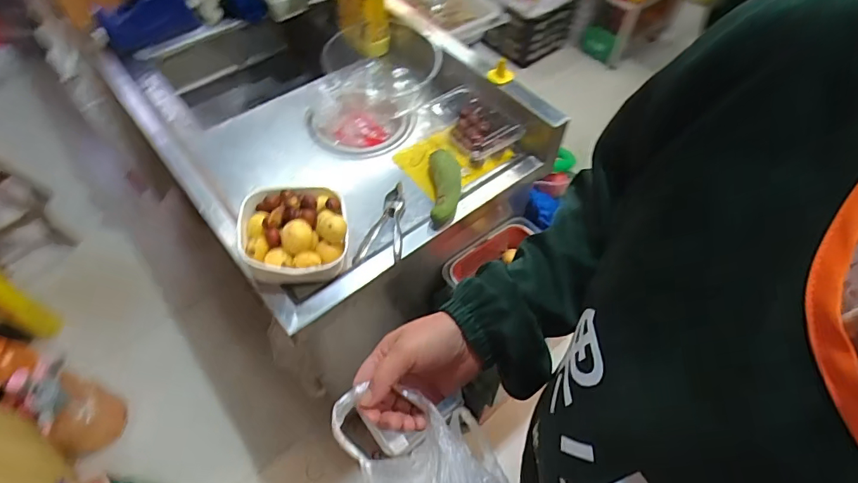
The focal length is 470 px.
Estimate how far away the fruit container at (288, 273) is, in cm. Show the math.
Opposite edges: (236, 235), (347, 235)
Physical size ≈ 17.9 cm
Size in the image = 347 - 236 = 111 px
Depth = focal length × physical size / size in the image = 470 × 17.9 / 111 = 75.8 cm
